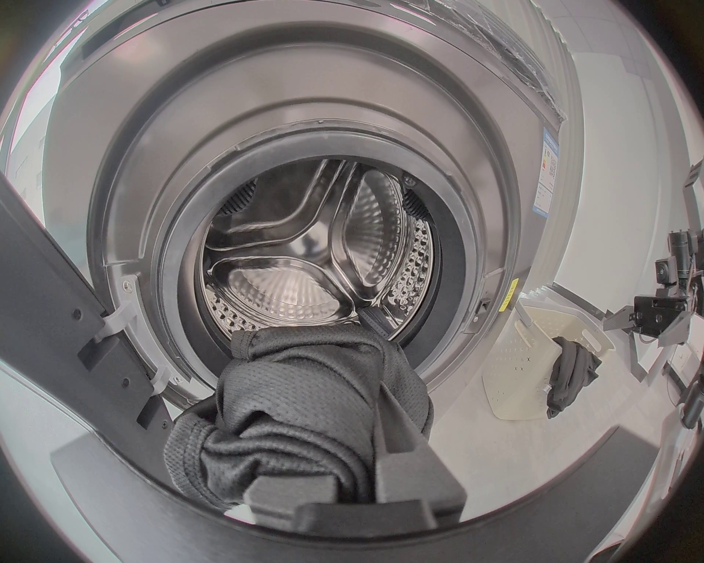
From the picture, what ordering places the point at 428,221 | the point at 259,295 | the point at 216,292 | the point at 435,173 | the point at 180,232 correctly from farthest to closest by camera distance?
the point at 259,295, the point at 216,292, the point at 428,221, the point at 435,173, the point at 180,232

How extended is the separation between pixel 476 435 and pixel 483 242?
2.027 feet

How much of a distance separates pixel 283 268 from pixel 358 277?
190 millimetres

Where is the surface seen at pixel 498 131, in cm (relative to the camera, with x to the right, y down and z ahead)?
(13.0, -13.3, 11.3)

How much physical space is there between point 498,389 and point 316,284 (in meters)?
0.673

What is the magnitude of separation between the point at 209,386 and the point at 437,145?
0.309 metres

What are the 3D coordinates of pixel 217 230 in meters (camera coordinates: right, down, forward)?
(-0.289, -0.111, 0.350)

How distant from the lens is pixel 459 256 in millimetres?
182

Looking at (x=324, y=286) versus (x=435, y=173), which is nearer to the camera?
(x=435, y=173)

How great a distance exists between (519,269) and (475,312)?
0.088 m

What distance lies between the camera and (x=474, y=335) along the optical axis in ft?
0.809

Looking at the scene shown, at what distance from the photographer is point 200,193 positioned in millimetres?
88

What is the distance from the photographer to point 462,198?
5.61 inches

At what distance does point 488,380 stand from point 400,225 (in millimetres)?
641

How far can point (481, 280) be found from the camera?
0.203 m

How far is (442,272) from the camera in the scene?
0.767 ft

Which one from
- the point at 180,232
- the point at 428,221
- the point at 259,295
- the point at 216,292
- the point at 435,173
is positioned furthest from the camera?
the point at 259,295

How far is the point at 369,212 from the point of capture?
0.442 meters

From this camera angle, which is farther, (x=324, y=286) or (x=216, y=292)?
(x=324, y=286)

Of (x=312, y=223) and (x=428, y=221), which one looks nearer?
(x=428, y=221)

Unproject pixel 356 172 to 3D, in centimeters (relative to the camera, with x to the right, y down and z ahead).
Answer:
(0.9, -24.1, 38.5)

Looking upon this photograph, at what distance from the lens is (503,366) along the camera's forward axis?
1.601ft

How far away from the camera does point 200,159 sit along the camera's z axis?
82 mm
